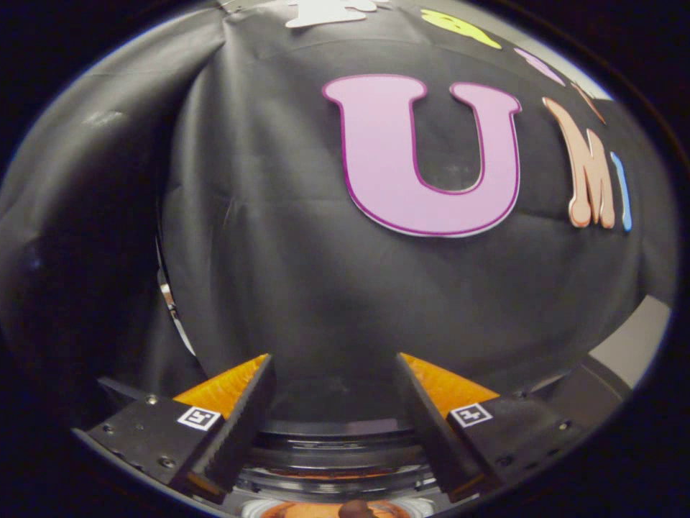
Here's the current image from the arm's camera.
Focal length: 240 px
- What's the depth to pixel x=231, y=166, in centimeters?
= 28.9
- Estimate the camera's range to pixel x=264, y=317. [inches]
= 13.5
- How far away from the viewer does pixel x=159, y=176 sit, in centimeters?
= 22.0
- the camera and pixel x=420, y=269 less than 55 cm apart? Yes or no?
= yes
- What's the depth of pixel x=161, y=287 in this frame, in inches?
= 10.3
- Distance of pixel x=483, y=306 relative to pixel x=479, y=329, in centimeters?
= 5.3
